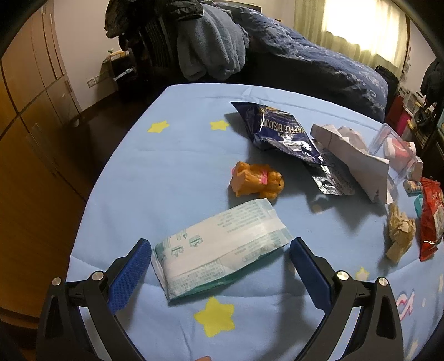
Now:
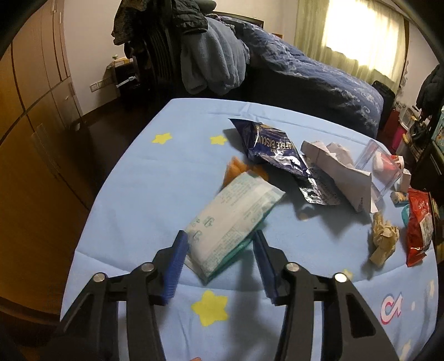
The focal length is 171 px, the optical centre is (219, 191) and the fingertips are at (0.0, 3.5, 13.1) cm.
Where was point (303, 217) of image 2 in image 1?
[316, 209]
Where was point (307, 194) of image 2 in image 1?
[321, 184]
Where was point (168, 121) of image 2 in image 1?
[165, 109]
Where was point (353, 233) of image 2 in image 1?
[369, 227]
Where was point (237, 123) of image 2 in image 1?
[240, 106]
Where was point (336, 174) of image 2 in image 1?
[350, 160]
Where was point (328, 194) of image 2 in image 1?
[342, 183]
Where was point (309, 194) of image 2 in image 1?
[323, 183]
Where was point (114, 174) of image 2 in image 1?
[107, 169]
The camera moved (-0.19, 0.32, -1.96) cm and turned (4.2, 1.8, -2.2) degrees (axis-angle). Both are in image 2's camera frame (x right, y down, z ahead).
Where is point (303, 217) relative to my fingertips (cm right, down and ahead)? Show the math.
In image 1: (316, 209)
Lens distortion: too large to triangulate
Estimated depth ~ 15.1 cm
Right of the camera ~ 8.2 cm
Down from the camera ~ 2.5 cm
Offset = (right, down, depth) - fingertips = (8.2, 2.5, 15.1) - (0.0, 3.5, 13.1) = (8.2, -1.0, 2.0) cm
Would the fingertips close on that exact spot? no
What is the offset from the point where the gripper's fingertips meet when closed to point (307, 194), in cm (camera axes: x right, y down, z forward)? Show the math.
In image 1: (321, 184)
Lens distortion: too large to triangulate
Estimated depth ~ 15.0 cm
Right of the camera ~ 8.6 cm
Down from the camera ~ 0.4 cm
Offset = (right, down, depth) - fingertips = (8.6, 0.4, 15.0) - (0.0, 3.5, 13.1) = (8.6, -3.1, 1.9) cm
Would the fingertips close on that exact spot? no
